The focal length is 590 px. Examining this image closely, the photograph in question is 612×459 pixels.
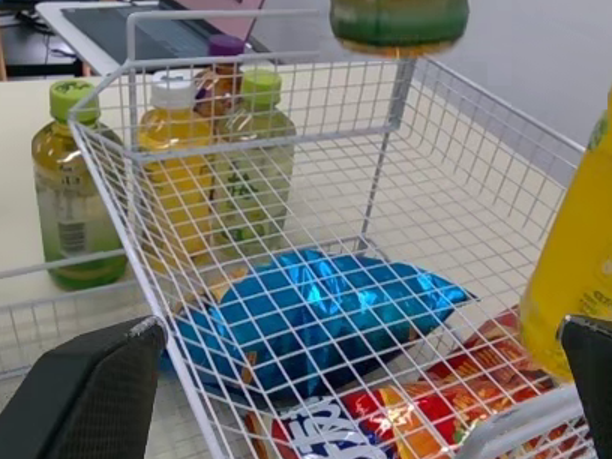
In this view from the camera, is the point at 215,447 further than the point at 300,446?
No

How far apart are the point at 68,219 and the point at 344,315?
20.4 centimetres

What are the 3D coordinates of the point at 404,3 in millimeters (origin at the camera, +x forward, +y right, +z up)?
(245, 40, 91)

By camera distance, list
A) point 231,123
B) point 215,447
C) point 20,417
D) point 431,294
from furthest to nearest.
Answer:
point 231,123 → point 431,294 → point 215,447 → point 20,417

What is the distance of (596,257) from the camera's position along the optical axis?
19.4 centimetres

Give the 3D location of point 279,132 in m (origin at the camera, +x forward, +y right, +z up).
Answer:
(0.437, -0.019, 0.070)

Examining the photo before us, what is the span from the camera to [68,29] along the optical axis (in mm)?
1118

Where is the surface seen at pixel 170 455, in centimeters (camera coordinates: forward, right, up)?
(32.9, -7.8, -12.9)

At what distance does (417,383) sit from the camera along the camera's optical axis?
0.926 feet

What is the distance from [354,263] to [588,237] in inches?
6.24

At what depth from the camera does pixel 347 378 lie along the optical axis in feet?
1.055

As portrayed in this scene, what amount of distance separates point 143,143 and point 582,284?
10.95 inches

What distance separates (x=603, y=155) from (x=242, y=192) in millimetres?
279

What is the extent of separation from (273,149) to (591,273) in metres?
0.259

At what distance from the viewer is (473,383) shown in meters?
0.275

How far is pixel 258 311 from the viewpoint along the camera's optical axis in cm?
30.5

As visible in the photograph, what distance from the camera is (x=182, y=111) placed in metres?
0.398

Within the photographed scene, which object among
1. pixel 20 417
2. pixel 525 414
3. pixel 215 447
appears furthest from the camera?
pixel 215 447

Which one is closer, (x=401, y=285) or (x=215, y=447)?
(x=215, y=447)

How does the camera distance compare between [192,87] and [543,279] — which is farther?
[192,87]

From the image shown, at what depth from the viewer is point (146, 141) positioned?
1.257 ft

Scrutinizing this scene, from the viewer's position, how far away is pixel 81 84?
0.378 m
